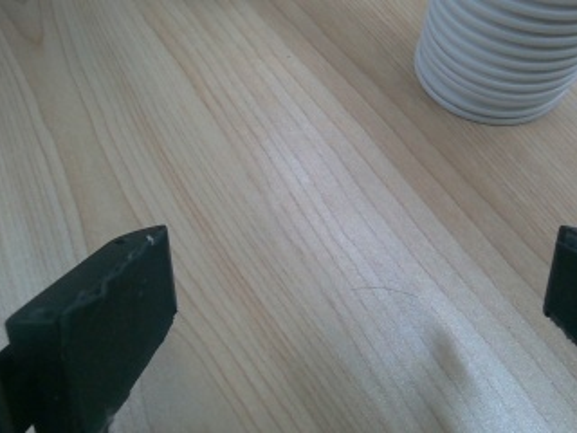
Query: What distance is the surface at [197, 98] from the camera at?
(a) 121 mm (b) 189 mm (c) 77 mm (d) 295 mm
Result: b
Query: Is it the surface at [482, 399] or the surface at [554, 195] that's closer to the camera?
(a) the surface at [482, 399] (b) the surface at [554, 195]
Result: a
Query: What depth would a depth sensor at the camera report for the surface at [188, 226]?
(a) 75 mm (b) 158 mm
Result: b
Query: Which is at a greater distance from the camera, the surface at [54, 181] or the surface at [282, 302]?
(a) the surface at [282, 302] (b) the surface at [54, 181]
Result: b
